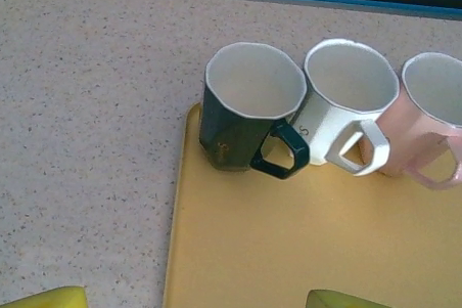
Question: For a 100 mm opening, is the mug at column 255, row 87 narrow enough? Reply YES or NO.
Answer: YES

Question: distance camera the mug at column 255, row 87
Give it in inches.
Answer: 13.4 in

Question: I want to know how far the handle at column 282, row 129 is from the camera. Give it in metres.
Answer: 0.322 m

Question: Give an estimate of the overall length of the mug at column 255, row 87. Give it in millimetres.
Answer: 112 mm

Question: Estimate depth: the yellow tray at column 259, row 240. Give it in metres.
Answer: 0.373 m

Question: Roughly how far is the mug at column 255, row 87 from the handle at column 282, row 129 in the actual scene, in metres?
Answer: 0.046 m

